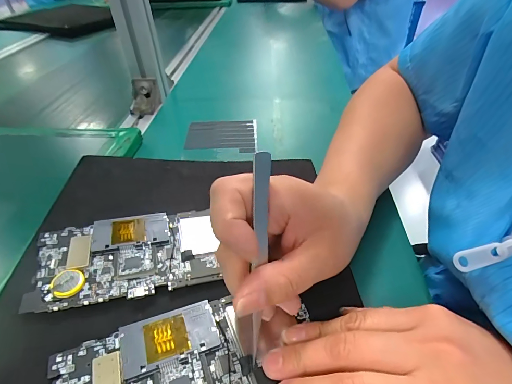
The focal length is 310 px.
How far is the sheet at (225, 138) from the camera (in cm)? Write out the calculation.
Edges: (186, 136), (257, 136)
Physical size ≈ 9.6 cm
Size in pixels = 257 - 186 = 71 px
Distance from the camera = focal length * physical size / size in pixels = 310 * 9.6 / 71 = 41.9 cm
